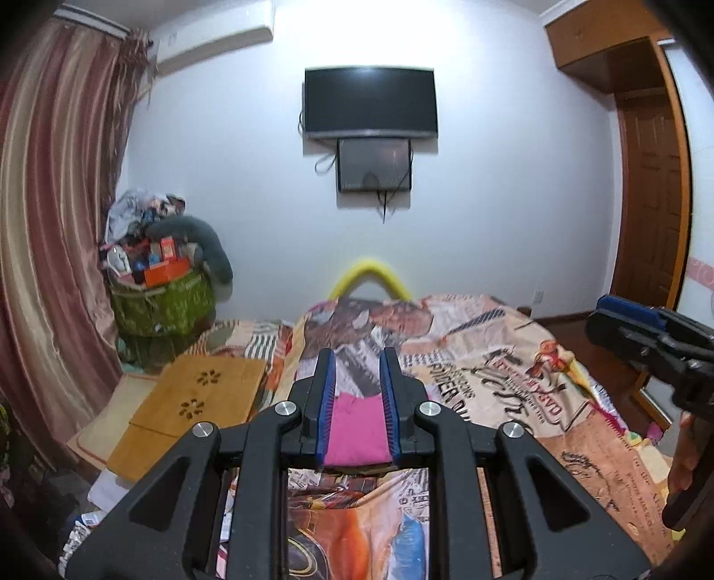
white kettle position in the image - Not in view
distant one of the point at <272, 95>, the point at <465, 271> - The point at <465, 271>
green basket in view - 1
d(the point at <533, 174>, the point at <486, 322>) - 4 ft
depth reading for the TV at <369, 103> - 4 ft
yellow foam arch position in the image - <372, 269>
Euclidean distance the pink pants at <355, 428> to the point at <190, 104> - 6 ft
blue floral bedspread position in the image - Blue floral bedspread not visible
